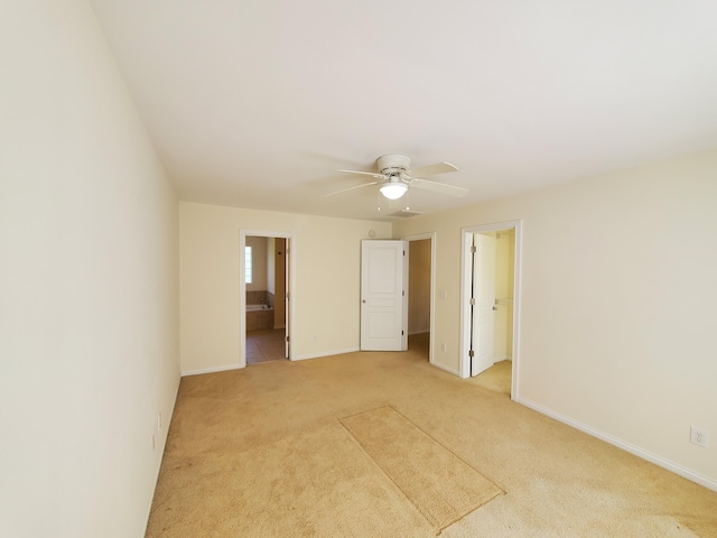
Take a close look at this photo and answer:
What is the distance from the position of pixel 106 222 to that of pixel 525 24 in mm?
1737

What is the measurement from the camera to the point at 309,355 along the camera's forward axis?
184 inches

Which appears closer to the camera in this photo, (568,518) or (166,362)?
(568,518)

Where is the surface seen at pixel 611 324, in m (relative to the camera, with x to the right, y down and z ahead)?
(2.24, 0.49, 2.54)

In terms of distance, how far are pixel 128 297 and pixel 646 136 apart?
10.5 feet

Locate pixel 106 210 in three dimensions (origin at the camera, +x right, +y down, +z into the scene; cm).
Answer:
(-100, -23, 114)

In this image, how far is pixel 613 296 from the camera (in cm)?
252

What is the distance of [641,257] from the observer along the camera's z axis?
2357 millimetres

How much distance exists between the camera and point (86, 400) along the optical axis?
92 centimetres

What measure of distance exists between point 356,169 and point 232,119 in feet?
3.44

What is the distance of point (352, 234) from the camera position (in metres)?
5.01

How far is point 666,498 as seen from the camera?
193 cm

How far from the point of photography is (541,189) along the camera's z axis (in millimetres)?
3008

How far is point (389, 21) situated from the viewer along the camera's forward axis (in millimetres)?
1015

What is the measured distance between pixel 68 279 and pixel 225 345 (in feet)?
11.8

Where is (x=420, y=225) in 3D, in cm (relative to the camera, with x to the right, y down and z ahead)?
(101, -70, 465)

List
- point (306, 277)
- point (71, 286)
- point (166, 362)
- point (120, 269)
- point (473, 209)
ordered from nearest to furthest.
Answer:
point (71, 286) → point (120, 269) → point (166, 362) → point (473, 209) → point (306, 277)

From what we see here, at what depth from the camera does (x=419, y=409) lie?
3.04m

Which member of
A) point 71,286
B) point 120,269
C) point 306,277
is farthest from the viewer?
point 306,277

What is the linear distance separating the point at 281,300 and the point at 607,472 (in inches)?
231

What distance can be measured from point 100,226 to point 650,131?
116 inches

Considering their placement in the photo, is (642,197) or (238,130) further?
(642,197)
